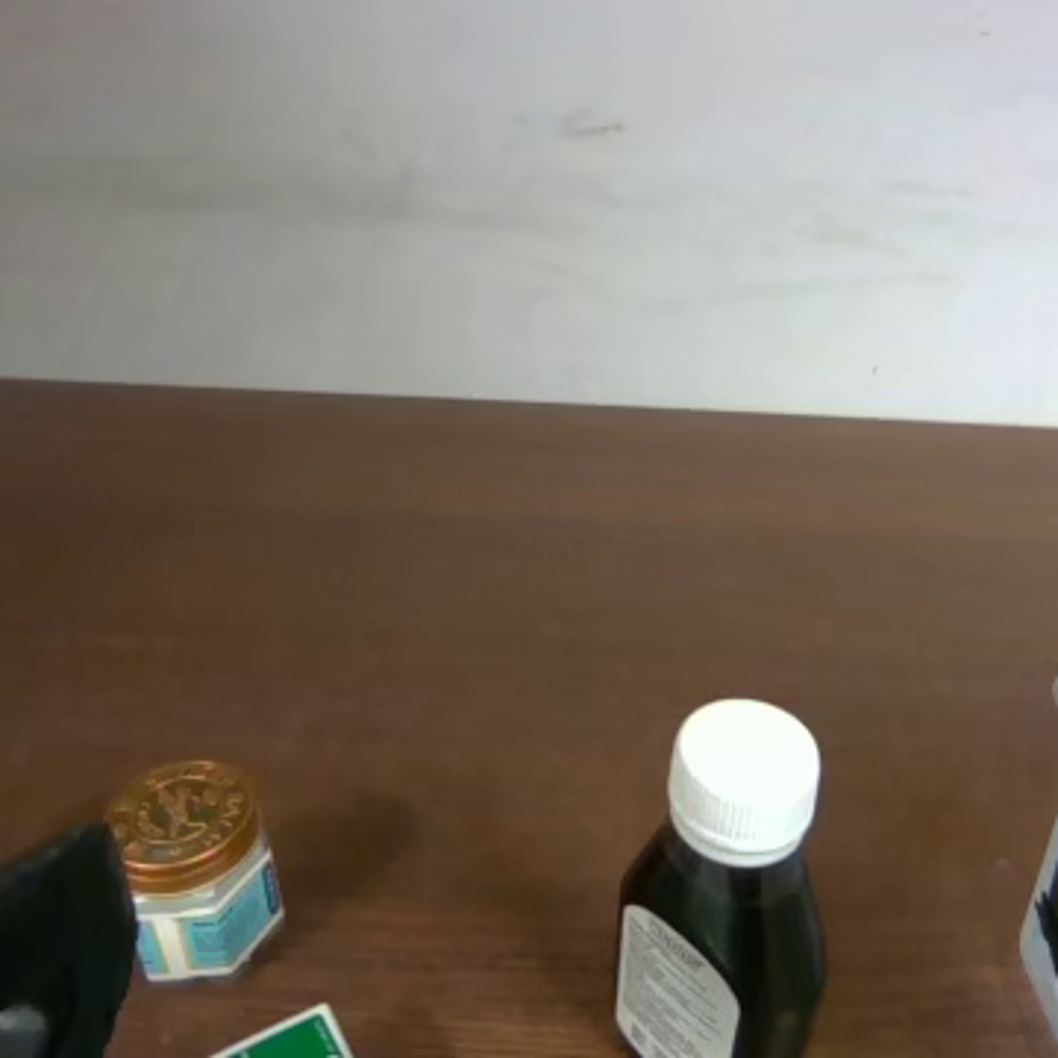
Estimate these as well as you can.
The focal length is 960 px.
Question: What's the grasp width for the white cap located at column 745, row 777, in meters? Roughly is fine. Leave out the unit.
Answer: 0.03

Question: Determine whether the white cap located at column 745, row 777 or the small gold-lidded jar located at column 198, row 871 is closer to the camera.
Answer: white cap

